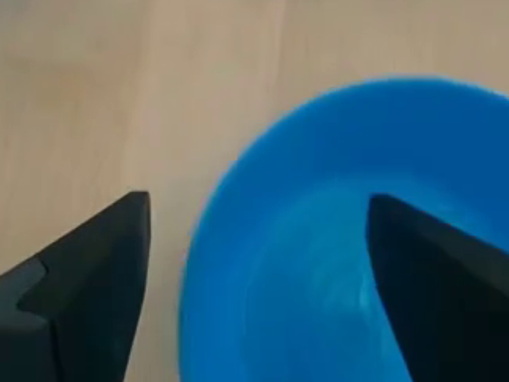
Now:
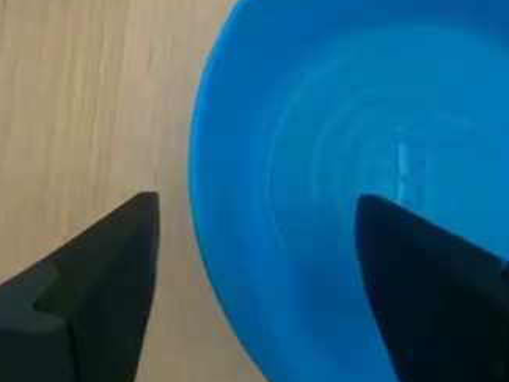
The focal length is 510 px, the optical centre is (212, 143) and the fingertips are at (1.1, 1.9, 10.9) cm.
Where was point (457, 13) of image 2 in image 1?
[419, 177]
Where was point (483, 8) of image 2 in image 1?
[440, 174]
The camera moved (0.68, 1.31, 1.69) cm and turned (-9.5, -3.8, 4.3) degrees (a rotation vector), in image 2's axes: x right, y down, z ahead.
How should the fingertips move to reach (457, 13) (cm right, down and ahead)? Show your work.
Match in image 1: (419, 177)
Lens distortion: small
With the camera's turn undone = (419, 177) rotated by (9.5, 3.8, -4.3) degrees = (460, 74)
Shift in y = 74 − 13 = 61 px
Pixels from centre = 74 − 143 = -69 px
Depth = (focal length × move down − pixels from centre × move ahead) / shift = (510 × 1.31 − (-69) × 1.69) / 61 = (668.1 − (-116.61)) / 61 = 784.71 / 61 = 12.9 cm
Right of the camera = (x − centre x) × depth / focal length = (457 − 212) × 12.9 / 510 = 6.2 cm
Down from the camera = (y − centre y) × depth / focal length = (13 − 143) × 12.9 / 510 = -3.3 cm
From the fingertips = (right, down, depth) − fingertips = (6.2, -3.3, 12.9) − (1.1, 1.9, 10.9) = (5.1, -5.2, 2.0) cm
Between the fingers? no
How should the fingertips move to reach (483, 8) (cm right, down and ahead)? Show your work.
Match in image 1: (440, 174)
Lens distortion: small
With the camera's turn undone = (440, 174) rotated by (9.5, 3.8, -4.3) degrees = (482, 70)
Shift in y = 70 − 8 = 62 px
Pixels from centre = 70 − 143 = -73 px
Depth = (focal length × move down − pixels from centre × move ahead) / shift = (510 × 1.31 − (-73) × 1.69) / 62 = (668.1 − (-123.37)) / 62 = 791.47 / 62 = 12.8 cm
Right of the camera = (x − centre x) × depth / focal length = (483 − 212) × 12.8 / 510 = 6.8 cm
Down from the camera = (y − centre y) × depth / focal length = (8 − 143) × 12.8 / 510 = -3.4 cm
From the fingertips = (right, down, depth) − fingertips = (6.8, -3.4, 12.8) − (1.1, 1.9, 10.9) = (5.7, -5.3, 1.9) cm
Between the fingers? no
